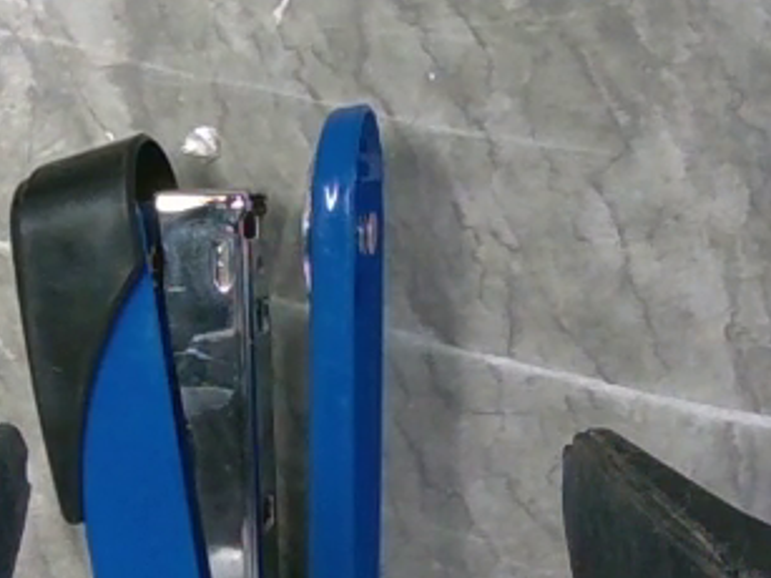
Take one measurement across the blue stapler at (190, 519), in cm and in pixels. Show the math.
Real span ≈ 5.3 cm
Endpoints: (75, 522), (377, 515)
Span in pixels = √((377 - 75)² + (522 - 515)²) = 302 px
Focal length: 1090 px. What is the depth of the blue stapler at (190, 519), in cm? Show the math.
Distance = focal length · real span / span in pixels = 1090 · 5.3 / 302 = 19.1 cm
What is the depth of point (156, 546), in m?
0.190
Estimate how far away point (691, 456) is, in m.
0.207
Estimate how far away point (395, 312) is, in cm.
20.9
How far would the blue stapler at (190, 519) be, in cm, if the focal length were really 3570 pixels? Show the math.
Distance = focal length · real span / span in pixels = 3570 · 5.3 / 302 = 62.7 cm
